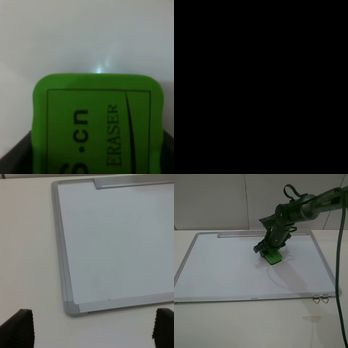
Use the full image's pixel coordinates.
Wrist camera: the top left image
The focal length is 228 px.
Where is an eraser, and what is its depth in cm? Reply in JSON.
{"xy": [98, 122], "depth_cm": 9.4}
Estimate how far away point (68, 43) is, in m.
0.131
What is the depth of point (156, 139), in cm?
9.5
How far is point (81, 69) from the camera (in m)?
0.132
